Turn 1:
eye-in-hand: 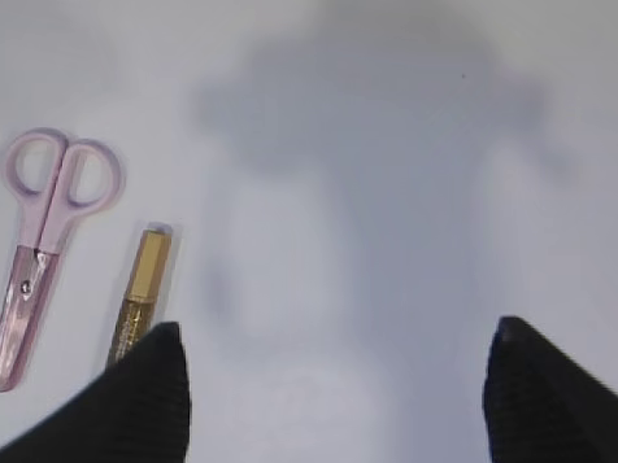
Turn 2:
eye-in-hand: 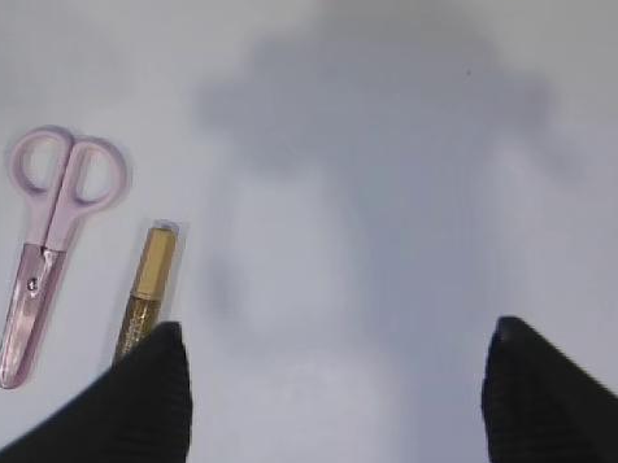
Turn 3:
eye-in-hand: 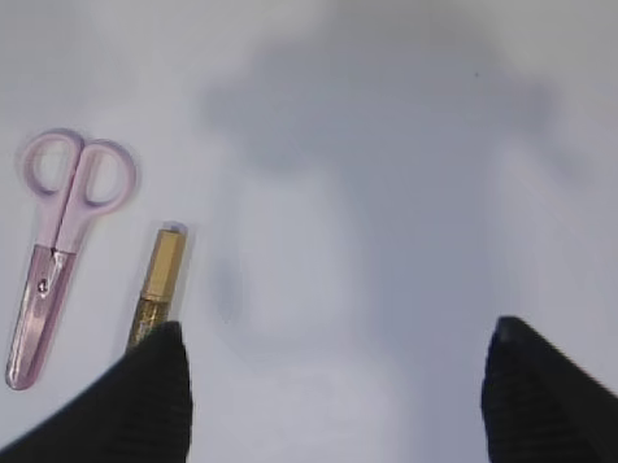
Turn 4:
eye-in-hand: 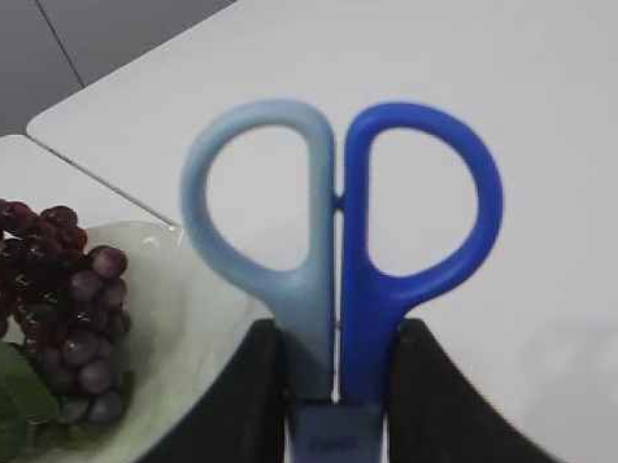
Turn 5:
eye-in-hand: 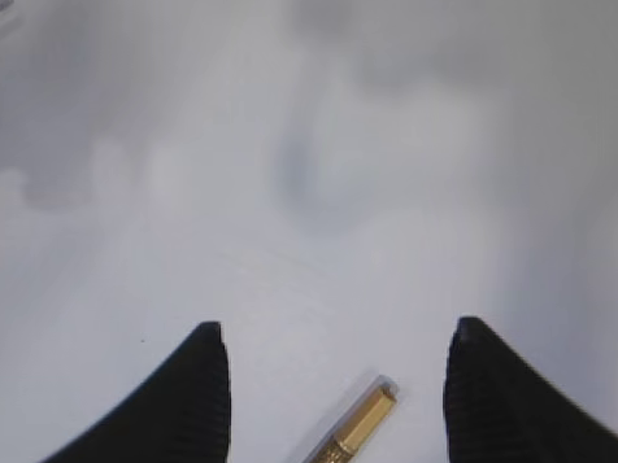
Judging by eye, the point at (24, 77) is 0.305 m from the camera.
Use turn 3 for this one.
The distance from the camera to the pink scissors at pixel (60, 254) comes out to 0.308 m.
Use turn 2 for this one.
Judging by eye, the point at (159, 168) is 0.308 m from the camera.
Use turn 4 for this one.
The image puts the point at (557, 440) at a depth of 0.297 m.
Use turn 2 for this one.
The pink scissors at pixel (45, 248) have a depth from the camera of 0.306 m.
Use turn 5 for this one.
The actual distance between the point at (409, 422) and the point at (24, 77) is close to 0.246 m.
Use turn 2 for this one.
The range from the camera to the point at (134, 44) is 0.307 m.
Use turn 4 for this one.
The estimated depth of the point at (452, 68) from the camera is 0.577 m.
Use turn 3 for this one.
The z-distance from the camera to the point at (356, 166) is 0.305 m.
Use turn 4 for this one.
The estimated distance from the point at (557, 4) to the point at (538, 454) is 0.634 m.
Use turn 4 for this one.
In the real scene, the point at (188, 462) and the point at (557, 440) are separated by 0.265 m, point to point.
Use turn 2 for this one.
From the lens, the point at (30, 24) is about 0.308 m away.
